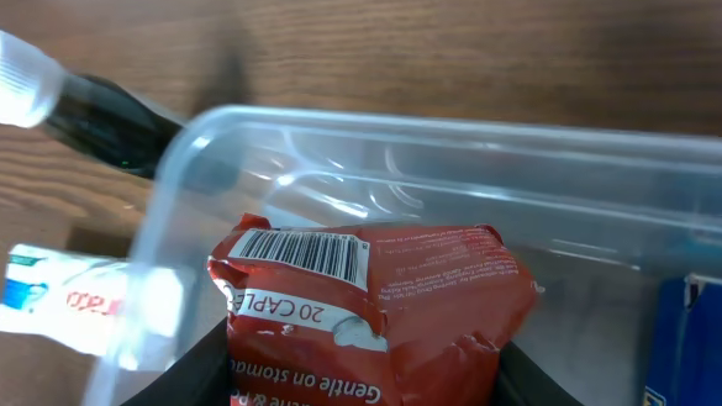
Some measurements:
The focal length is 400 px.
By what amount is the spot at x=477, y=116 deeper than the red caplet box located at x=369, y=306? (in millimeters)
The spot at x=477, y=116 sits 103 millimeters further back.
The blue packet located at x=721, y=348 or the spot at x=562, y=362, farther from camera?
The spot at x=562, y=362, it's more distant.
I'm trying to figure out if the spot at x=188, y=32 or the spot at x=405, y=320 is closer to the camera. Which?
The spot at x=405, y=320, by the look of it.
